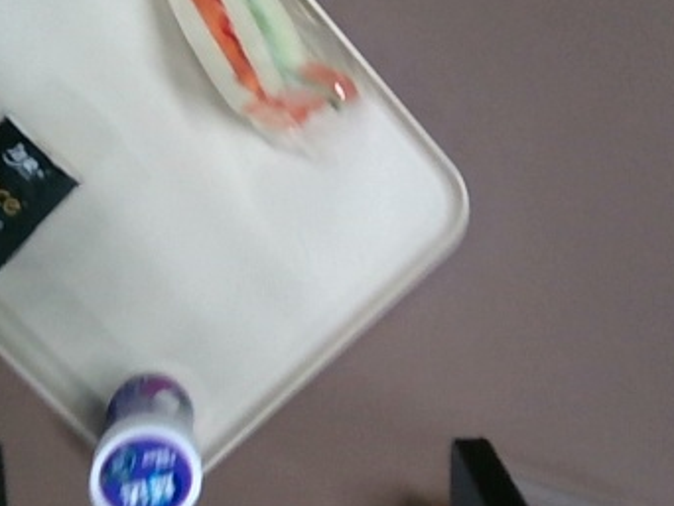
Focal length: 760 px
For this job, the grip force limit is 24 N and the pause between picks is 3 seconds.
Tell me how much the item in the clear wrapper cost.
I can't tell its price from the photo.

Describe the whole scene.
A pale tray with rounded corners lies on a plain brownish surface. On it are a clear-wrapped item with orange, white and green parts, a black packet with light markings, and a small container with a blue and white top. Dark parts, probably of the gripper, show at the bottom edge of the view.

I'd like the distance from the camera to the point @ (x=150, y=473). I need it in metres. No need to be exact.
About 0.38 metres.

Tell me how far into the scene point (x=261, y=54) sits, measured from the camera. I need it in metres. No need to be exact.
About 0.41 metres.

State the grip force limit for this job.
24 N

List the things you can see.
I can see a pale tray, a clear-wrapped item with orange, white and green parts, a black packet, a container with a blue and white top, and dark gripper parts at the edge.

